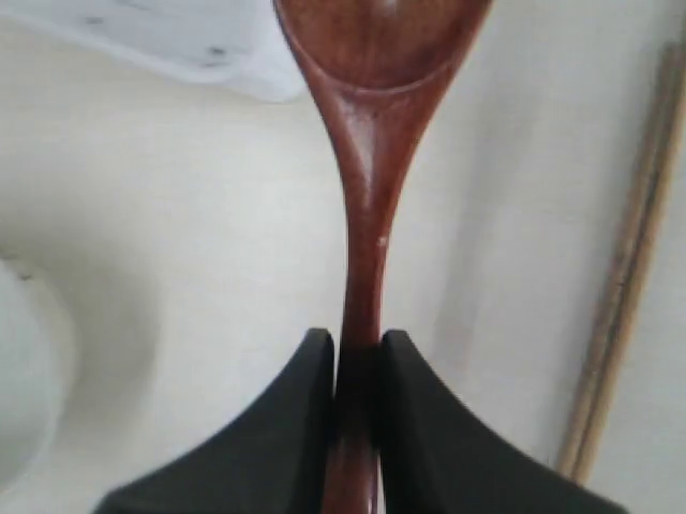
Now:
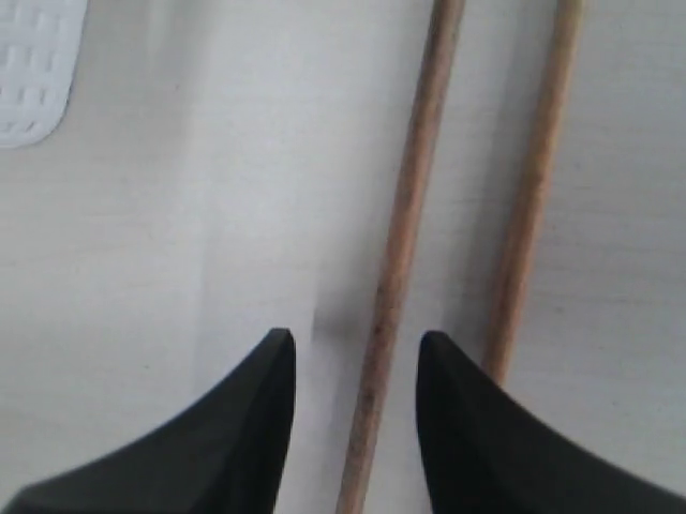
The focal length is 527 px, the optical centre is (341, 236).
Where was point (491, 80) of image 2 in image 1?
[619, 93]
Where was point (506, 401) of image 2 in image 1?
on the gripper
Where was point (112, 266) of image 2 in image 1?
hidden
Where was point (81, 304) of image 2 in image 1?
[334, 205]
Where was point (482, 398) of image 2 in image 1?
on the gripper
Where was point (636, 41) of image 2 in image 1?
out of view
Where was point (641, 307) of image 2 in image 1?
out of view
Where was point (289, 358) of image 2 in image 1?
on the gripper
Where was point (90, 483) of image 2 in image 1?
on the gripper
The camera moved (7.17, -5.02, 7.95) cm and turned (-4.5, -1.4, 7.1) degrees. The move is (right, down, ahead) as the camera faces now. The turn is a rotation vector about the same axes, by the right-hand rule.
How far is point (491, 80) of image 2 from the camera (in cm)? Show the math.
In image 1: (619, 93)
Lens distortion: small
Without the rotation = (619, 93) rotated by (4.5, 1.4, -7.1) degrees = (620, 9)
Shift in x = 620 - 491 = 129 px
Pixels from centre = 620 - 341 = 279 px
Depth = (focal length * move right - pixels from centre * move ahead) / shift = (527 * 7.17 - 279 * 7.95) / 129 = (3778.59 - 2218.05) / 129 = 1560.54 / 129 = 12.1 cm
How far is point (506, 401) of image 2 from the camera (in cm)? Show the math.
In image 1: it moves with the camera, so can't triangulate
Estimated depth: about 8.8 cm
